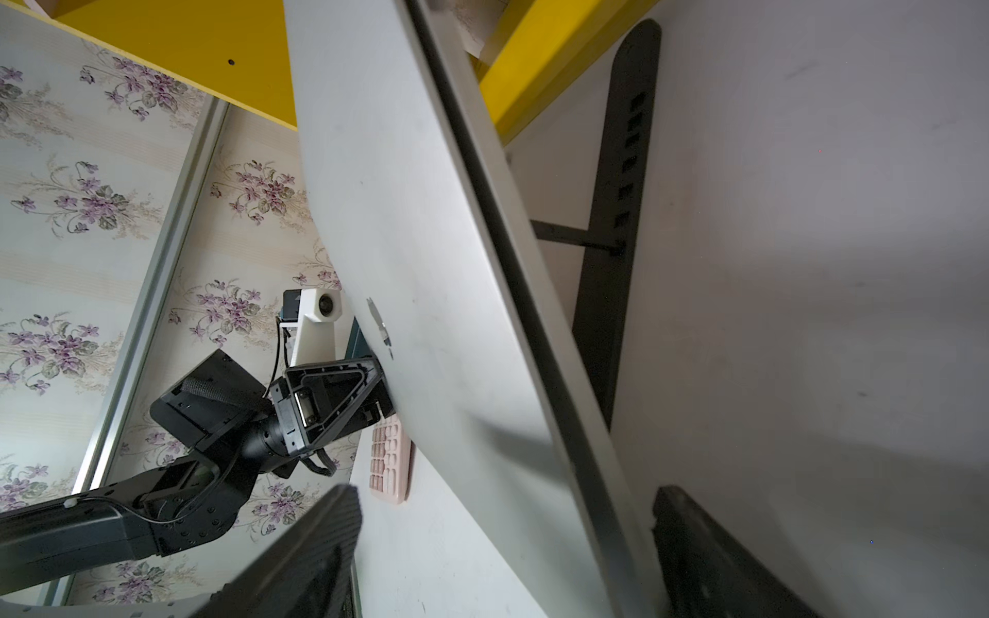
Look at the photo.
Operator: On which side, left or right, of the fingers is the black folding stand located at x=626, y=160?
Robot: right
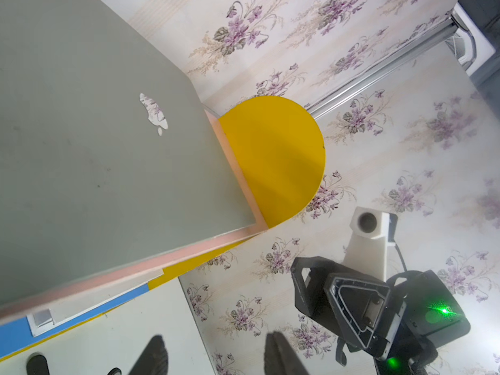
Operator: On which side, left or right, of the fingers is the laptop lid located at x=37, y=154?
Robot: left
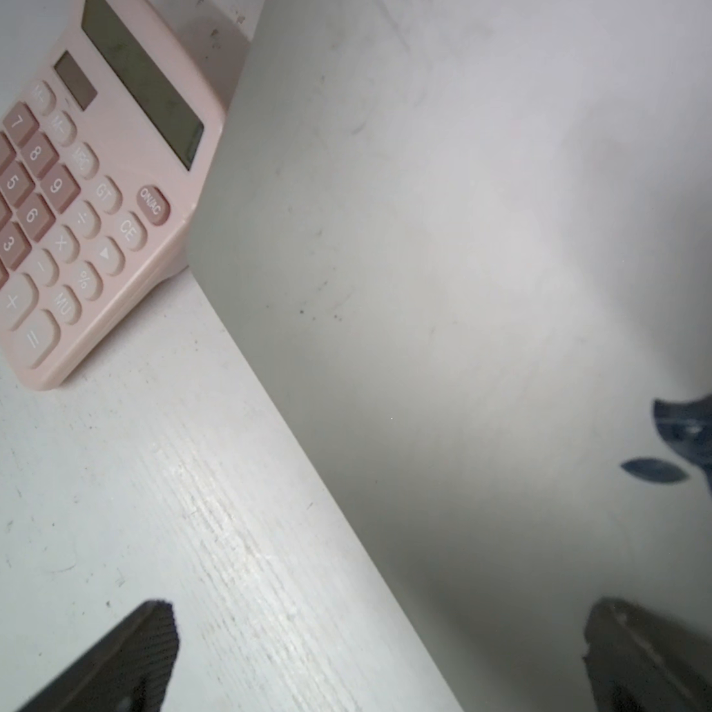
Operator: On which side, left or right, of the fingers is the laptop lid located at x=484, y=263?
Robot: right
